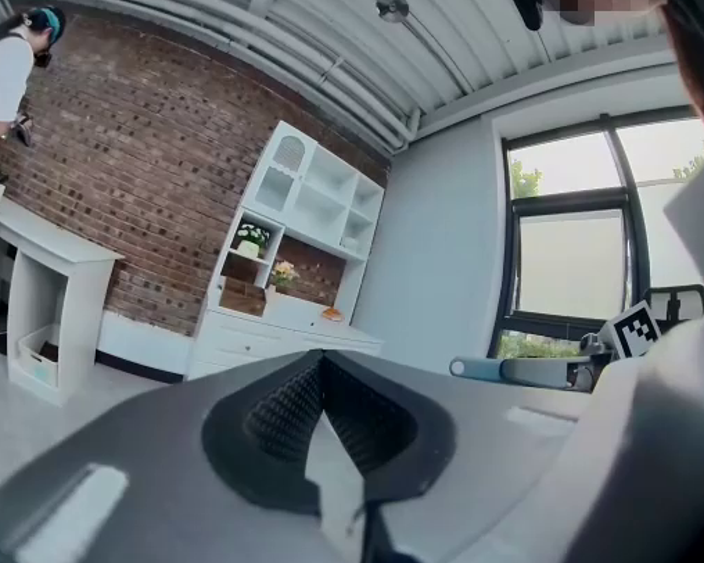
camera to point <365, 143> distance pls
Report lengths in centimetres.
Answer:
192.7 centimetres.
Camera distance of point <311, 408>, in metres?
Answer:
0.097 metres.
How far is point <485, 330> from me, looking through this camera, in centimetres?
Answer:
125.4 centimetres.
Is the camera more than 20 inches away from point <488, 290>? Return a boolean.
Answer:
True
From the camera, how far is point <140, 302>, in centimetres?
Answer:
93.8 centimetres.
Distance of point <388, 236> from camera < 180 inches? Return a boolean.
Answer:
True
